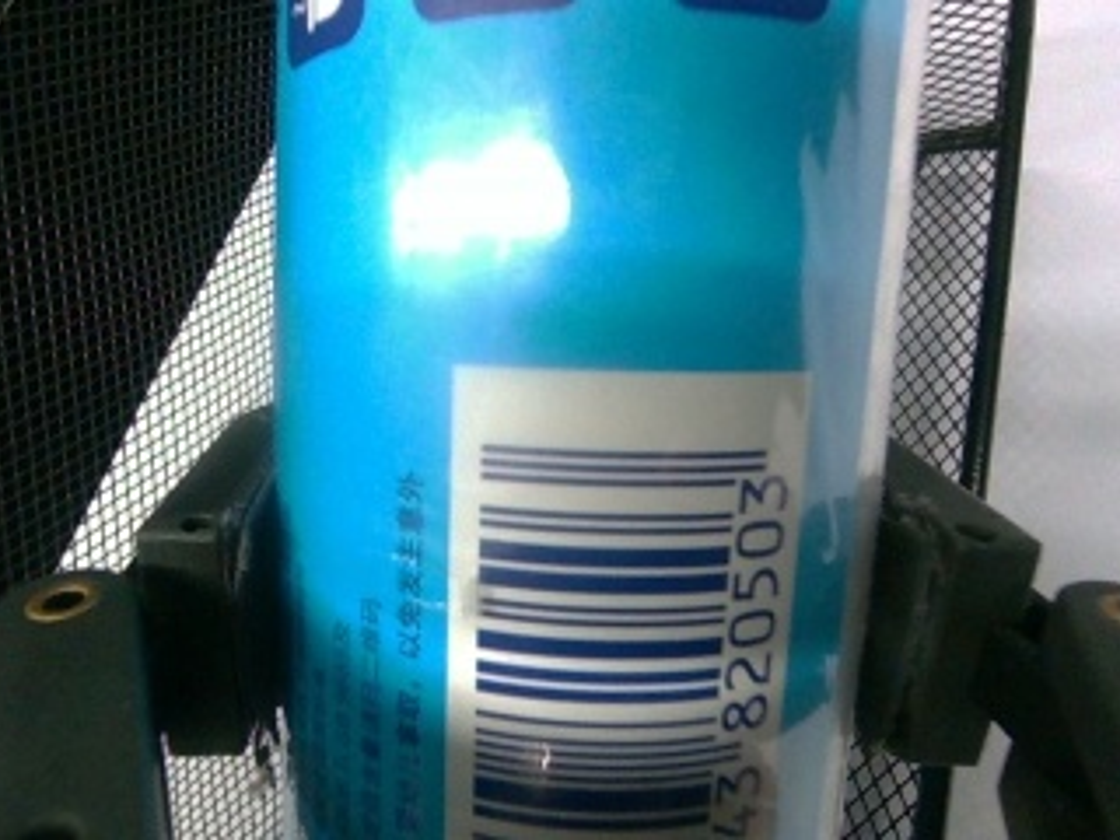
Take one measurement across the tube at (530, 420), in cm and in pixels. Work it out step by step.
Real size ≈ 4.4 cm
Edge pixels: (278, 420), (806, 420)
Size in the image = 806 - 278 = 528 px
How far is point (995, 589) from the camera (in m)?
0.068
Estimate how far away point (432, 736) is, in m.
0.062
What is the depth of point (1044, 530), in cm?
15.8
